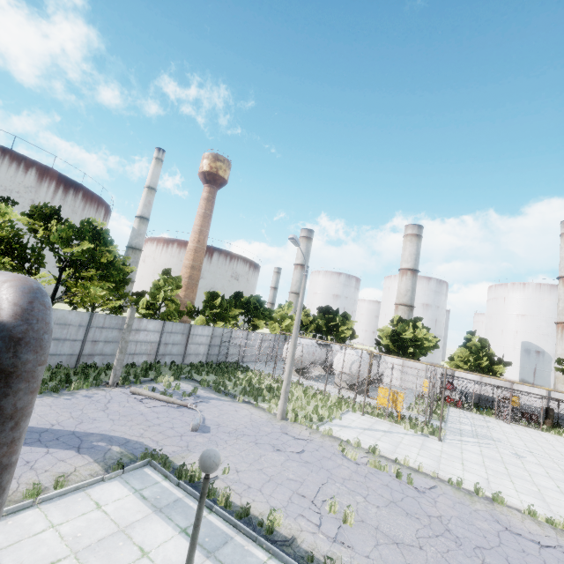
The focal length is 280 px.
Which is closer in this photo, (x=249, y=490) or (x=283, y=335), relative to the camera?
(x=249, y=490)

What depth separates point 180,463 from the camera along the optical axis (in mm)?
9781

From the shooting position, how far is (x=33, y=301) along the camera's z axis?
353cm

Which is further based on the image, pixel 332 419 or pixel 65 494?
pixel 332 419

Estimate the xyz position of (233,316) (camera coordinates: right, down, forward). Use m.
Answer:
(-5.87, 4.25, 34.44)

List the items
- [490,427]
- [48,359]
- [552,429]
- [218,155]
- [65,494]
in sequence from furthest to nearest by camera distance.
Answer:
[218,155], [552,429], [490,427], [48,359], [65,494]

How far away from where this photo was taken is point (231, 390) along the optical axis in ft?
66.4

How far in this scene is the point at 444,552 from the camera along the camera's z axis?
7836mm

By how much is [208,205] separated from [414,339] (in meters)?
53.8

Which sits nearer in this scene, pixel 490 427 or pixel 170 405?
pixel 170 405

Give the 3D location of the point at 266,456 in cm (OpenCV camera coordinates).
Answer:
(-63, 709, 1144)

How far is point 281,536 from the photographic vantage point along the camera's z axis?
722 cm

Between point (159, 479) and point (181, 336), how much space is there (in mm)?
17787

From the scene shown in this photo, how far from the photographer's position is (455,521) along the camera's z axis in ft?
30.9

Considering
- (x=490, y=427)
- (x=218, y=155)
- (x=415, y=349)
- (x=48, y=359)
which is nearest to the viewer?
(x=48, y=359)

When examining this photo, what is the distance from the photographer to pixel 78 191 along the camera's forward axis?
72.2 meters

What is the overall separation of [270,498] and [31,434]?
8.58 metres

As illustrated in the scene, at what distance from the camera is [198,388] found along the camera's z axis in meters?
19.4

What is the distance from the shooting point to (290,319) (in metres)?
44.2

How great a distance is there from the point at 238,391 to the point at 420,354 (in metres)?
30.3

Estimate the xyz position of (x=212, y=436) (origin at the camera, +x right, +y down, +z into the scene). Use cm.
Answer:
(-303, 678, 1237)

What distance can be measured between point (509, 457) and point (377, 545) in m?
14.8

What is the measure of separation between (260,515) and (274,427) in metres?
6.95
